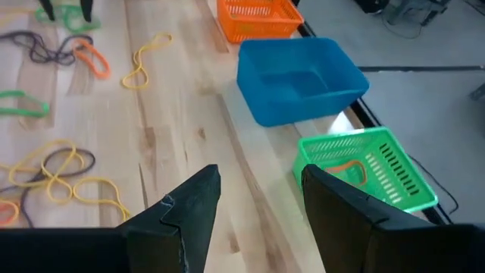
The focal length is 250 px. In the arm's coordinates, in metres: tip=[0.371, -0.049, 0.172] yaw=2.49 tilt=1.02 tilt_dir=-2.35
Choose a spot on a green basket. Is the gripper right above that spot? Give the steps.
Green basket: at (364, 171)
Where the gripper would land: (214, 257)
Gap right in the image ≈ 0.207 m
Gap up in the image ≈ 0.120 m
Image right, in the arm's axes = (cos(yaw), sin(yaw)) = (cos(2.49), sin(2.49)) = (-0.795, 0.606)
Image up, in the arm's axes = (-sin(yaw), cos(yaw)) = (-0.606, -0.795)
Move = gap right × image right + gap up × image up = 0.207 × (-0.795, 0.606) + 0.120 × (-0.606, -0.795) = (-0.237, 0.030) m
New position = tip + move = (0.371, -0.049) + (-0.237, 0.030) = (0.134, -0.019) m
Distance to move = √((-0.237)² + 0.030²) = 0.239 m
Lined up (within 0.02 m)? 0.239 ≥ 0.02, so no
